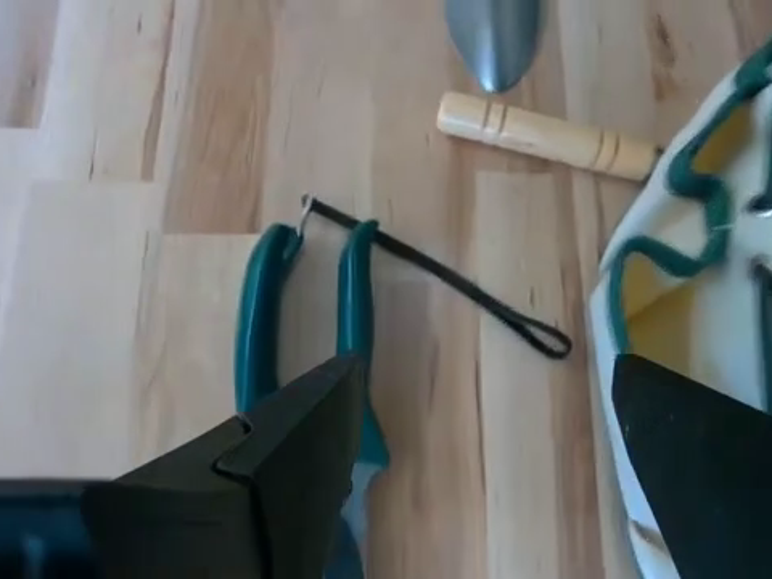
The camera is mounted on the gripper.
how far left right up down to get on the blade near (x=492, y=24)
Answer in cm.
right: 1.2cm and up: 9.1cm
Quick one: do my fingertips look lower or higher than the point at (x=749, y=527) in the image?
higher
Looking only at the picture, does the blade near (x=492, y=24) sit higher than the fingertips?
yes
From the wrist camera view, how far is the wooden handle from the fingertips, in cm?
14.5cm
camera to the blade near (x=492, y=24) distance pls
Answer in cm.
24.3cm
